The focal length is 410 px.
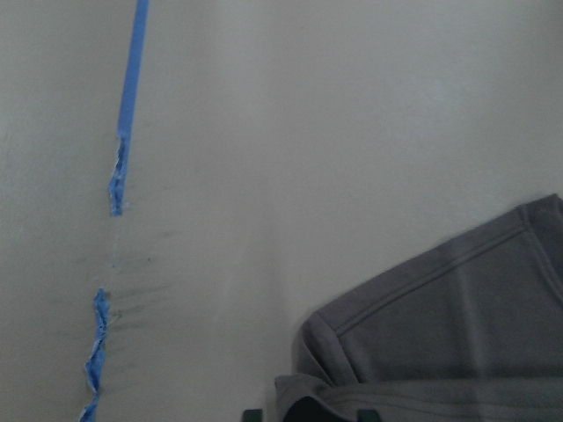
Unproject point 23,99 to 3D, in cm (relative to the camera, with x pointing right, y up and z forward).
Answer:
(-18.2, 8.0, 28.6)

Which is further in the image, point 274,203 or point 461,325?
point 274,203

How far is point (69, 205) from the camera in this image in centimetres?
25.5

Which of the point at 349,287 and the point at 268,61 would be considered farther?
the point at 268,61

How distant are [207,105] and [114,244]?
11.0 centimetres

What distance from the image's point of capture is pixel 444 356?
0.214 m

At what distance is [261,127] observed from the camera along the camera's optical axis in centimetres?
27.0

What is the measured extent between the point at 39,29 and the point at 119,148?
0.431 feet

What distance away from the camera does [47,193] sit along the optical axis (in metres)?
0.258

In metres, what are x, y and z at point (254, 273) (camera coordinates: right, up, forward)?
(-0.016, -0.035, 0.235)

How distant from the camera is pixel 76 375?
0.716 ft

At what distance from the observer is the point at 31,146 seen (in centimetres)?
27.2

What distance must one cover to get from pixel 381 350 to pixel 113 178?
191mm

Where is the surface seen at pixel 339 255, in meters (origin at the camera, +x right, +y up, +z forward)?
(0.034, -0.024, 0.237)

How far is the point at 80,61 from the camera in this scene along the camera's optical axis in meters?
0.296

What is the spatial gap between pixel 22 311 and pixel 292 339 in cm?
15.4

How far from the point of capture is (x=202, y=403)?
0.693 feet

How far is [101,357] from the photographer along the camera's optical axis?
221 mm

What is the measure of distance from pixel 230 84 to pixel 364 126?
9.6 centimetres

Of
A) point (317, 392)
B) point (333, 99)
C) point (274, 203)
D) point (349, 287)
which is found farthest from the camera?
point (333, 99)

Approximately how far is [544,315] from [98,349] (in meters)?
0.242

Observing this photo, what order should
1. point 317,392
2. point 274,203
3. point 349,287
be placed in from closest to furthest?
point 317,392 → point 349,287 → point 274,203

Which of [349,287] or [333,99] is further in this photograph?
[333,99]
